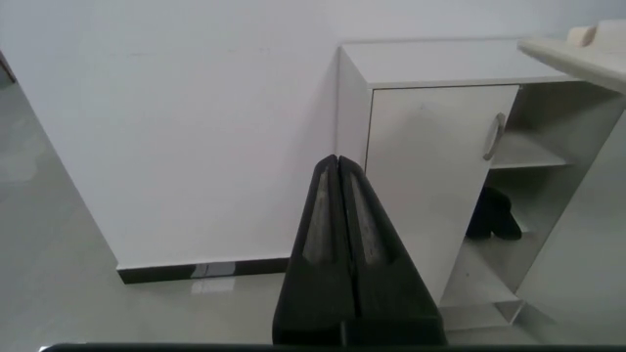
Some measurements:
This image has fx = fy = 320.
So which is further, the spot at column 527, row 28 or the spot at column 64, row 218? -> The spot at column 64, row 218.
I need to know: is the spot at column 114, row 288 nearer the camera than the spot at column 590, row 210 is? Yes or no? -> No.
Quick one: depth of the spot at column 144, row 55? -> Roughly 24.3 inches.
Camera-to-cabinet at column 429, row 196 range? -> Roughly 22.2 inches.
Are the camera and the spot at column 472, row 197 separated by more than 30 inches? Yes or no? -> No.
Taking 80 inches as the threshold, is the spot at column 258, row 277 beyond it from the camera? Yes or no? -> No.
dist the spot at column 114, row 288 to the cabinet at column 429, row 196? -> Roughly 37.2 inches.
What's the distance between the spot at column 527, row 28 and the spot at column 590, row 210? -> Roughly 14.7 inches.
